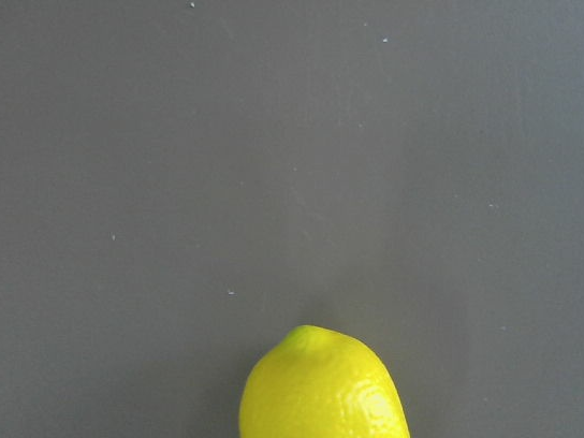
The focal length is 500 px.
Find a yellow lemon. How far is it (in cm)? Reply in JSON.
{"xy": [321, 384], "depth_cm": 18.6}
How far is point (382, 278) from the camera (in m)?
0.237
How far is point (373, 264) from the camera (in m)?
0.236
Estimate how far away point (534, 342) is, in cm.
24.2
